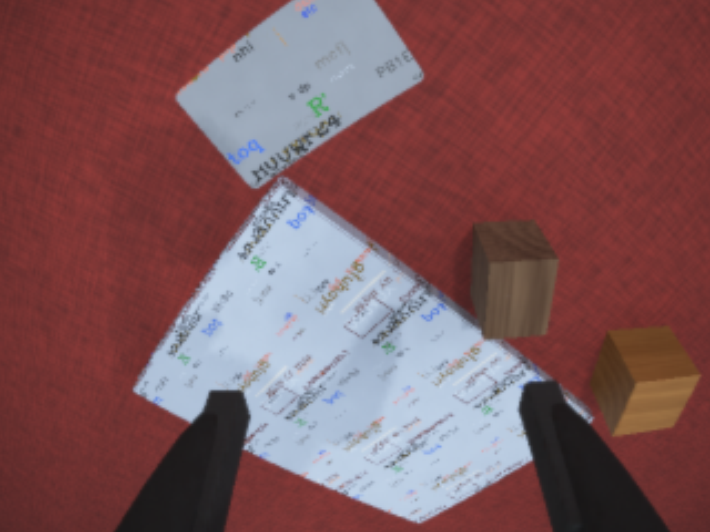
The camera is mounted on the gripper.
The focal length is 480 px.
The vector from the card near (x=300, y=78) to the book near (x=347, y=364) has a length of one hundred forty-one millimetres.
The book near (x=347, y=364) lies at roughly two hundred forty-three millimetres from the camera.
From where the picture was taken, the spot at pixel (x=134, y=76) is about one hundred seventy-five millimetres away.
Measured point to point, the block near (x=511, y=278) and the spot at pixel (x=473, y=56) are eighty-nine millimetres apart.
Measured from the camera, the block near (x=511, y=278) is one hundred eighty-four millimetres away.
From the camera's viewpoint, the farther of the spot at pixel (x=693, y=473) and the spot at pixel (x=473, y=56) is the spot at pixel (x=693, y=473).
Comparing the spot at pixel (x=573, y=36) with the spot at pixel (x=606, y=284), the object at greater depth is the spot at pixel (x=606, y=284).
